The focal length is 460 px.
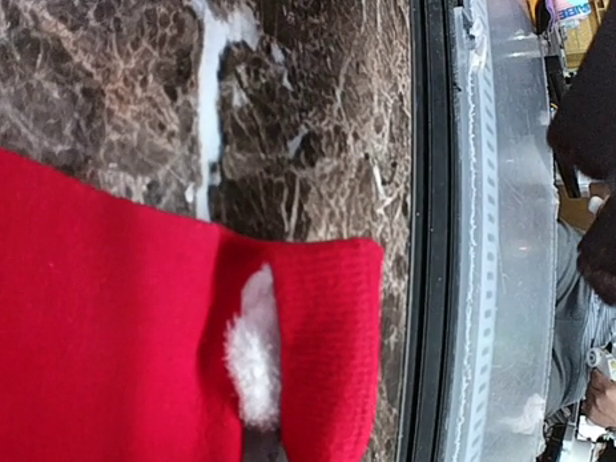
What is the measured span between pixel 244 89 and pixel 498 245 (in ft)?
0.71

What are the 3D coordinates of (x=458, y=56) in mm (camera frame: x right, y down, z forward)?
(79, -93, 222)

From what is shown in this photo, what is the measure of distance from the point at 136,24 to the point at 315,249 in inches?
2.10

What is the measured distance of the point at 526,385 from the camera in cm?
38.1

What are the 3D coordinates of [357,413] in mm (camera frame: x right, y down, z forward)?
(9, 34, 81)

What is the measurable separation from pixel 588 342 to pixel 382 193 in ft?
2.73

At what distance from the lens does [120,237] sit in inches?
2.63

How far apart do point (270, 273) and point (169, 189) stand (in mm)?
24

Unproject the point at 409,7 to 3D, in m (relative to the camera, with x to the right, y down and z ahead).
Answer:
(0.042, -0.095, 0.175)

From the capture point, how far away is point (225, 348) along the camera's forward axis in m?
0.08

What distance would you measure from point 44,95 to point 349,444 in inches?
3.15

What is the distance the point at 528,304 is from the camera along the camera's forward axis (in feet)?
1.21

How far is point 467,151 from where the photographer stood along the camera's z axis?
216 mm

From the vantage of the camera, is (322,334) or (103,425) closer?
(103,425)

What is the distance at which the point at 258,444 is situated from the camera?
0.09m

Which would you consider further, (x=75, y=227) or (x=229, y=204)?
(x=229, y=204)

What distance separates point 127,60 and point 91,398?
0.06 m

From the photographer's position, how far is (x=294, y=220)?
10.9 cm

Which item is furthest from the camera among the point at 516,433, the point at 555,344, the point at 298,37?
the point at 555,344

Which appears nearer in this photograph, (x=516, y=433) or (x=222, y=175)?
(x=222, y=175)

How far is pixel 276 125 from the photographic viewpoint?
0.10 meters

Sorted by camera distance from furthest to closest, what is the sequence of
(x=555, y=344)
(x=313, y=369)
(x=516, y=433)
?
(x=555, y=344), (x=516, y=433), (x=313, y=369)

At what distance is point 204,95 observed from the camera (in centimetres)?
8.6
